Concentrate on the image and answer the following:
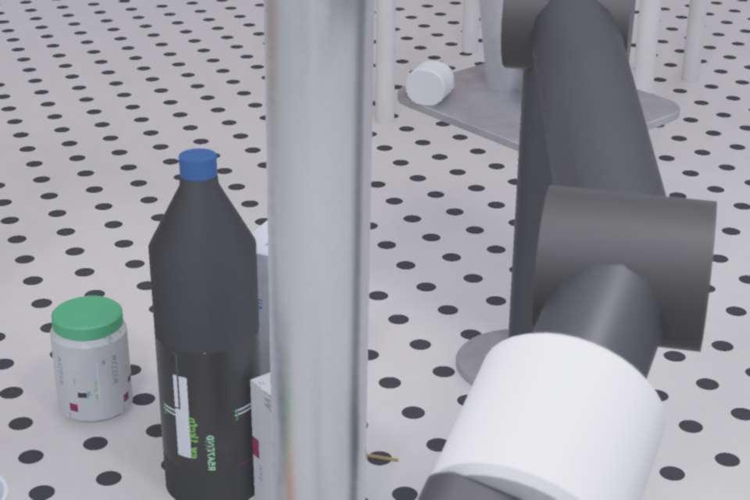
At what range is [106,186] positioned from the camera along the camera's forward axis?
1808 millimetres

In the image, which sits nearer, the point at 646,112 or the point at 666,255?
the point at 666,255

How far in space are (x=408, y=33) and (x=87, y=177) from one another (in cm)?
81.0

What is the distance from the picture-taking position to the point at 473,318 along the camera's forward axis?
148.6 centimetres

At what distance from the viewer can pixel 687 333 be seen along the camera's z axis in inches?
21.62

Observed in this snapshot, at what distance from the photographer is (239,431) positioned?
1.15 metres

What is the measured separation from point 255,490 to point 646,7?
932 millimetres

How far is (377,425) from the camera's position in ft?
4.25

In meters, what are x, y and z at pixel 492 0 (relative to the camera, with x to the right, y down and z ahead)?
(0.107, -0.228, 1.242)

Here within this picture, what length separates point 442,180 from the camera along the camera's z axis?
1831 mm

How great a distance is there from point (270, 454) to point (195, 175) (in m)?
0.25

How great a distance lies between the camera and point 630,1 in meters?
0.73

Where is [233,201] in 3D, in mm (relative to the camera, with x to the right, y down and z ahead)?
(-183, -63, 1766)

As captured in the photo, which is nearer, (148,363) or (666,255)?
(666,255)

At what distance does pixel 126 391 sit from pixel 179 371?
0.20m

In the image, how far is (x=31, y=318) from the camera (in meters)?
1.48

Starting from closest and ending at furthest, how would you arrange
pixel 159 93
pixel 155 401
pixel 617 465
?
pixel 617 465 → pixel 155 401 → pixel 159 93
